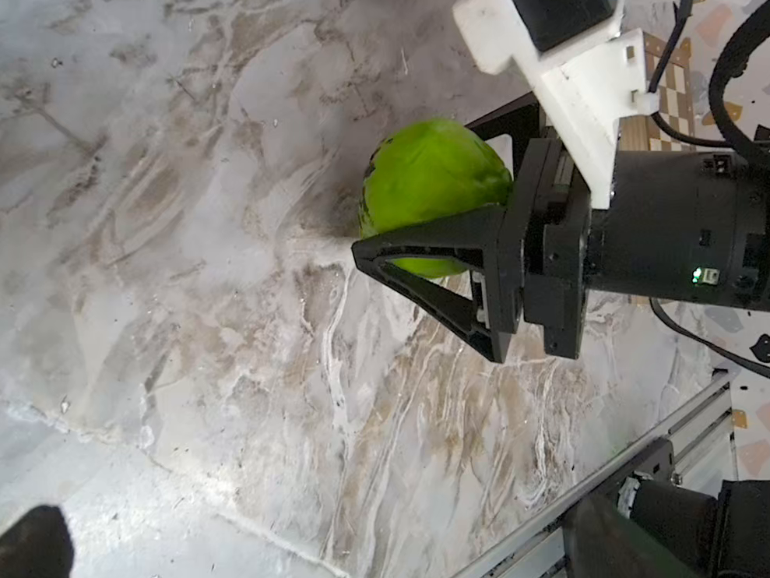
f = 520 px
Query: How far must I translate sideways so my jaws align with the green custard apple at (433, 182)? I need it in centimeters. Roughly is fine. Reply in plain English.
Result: Taken left-right from the claw, the green custard apple at (433, 182) is located 5 centimeters right.
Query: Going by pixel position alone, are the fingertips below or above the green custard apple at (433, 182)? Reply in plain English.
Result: In the 2D image, the fingertips are below the green custard apple at (433, 182).
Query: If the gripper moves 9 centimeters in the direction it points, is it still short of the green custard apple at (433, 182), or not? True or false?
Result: True
